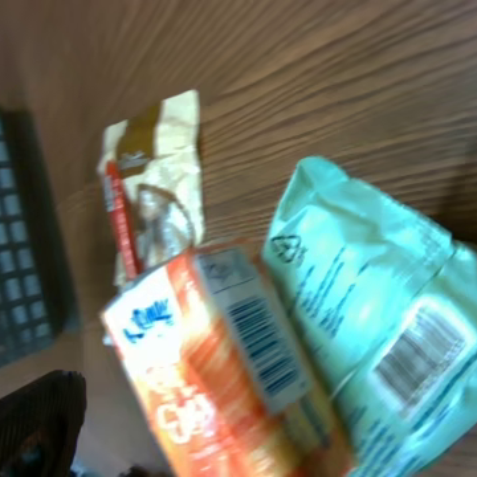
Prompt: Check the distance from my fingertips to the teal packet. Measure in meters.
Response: about 0.034 m

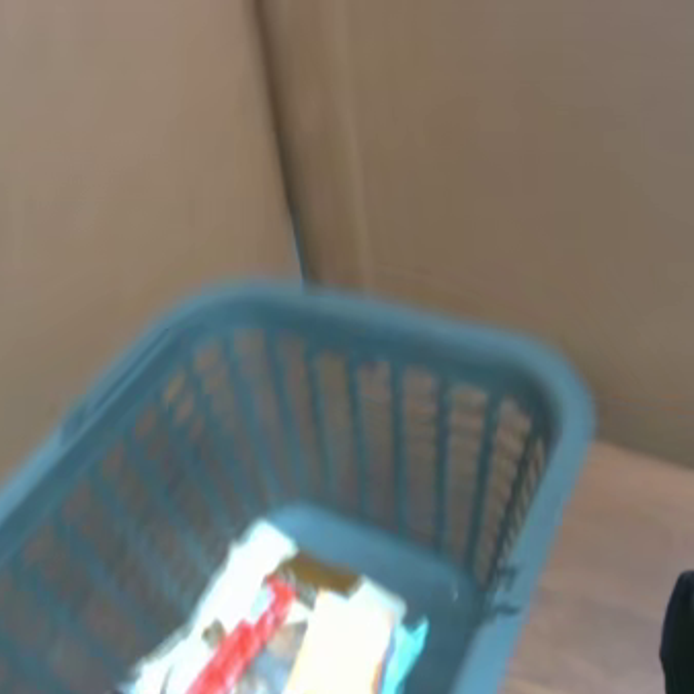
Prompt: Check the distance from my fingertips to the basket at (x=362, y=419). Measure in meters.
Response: about 0.434 m

